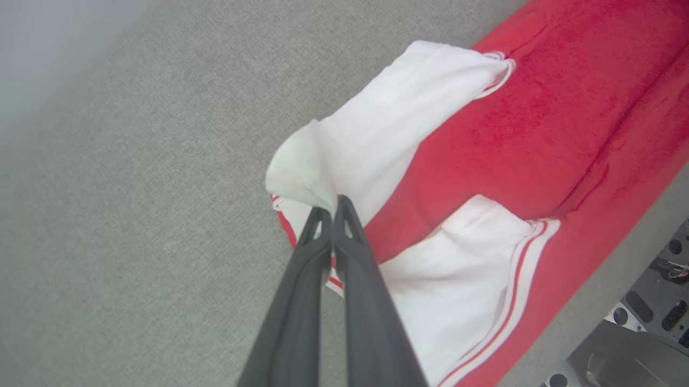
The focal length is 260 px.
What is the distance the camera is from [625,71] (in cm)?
21.3

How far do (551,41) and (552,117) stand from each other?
6.8 cm

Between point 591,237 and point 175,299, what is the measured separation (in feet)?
1.080

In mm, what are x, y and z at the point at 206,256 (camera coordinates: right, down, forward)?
(-110, 57, 209)

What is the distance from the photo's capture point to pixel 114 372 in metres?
0.203

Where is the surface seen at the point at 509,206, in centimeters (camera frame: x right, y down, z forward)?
(12.9, 1.6, 20.2)

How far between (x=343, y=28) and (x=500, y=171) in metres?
0.178

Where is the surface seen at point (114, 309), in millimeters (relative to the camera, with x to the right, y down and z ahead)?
(-190, 103, 209)

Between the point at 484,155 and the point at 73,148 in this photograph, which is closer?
the point at 484,155

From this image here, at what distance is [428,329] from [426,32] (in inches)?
9.29

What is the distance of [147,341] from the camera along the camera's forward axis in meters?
0.204

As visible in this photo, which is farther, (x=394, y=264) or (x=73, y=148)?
(x=73, y=148)

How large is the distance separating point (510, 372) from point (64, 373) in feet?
1.233

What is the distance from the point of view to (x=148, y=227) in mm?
215

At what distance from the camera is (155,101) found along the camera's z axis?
23.3 centimetres

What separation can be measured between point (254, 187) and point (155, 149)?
0.099 meters

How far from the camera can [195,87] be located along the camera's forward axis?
23.0cm

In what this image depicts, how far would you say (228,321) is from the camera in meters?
0.202

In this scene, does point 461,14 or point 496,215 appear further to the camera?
point 461,14

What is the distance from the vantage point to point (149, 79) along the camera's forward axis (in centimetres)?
23.8

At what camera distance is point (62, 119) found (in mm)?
244
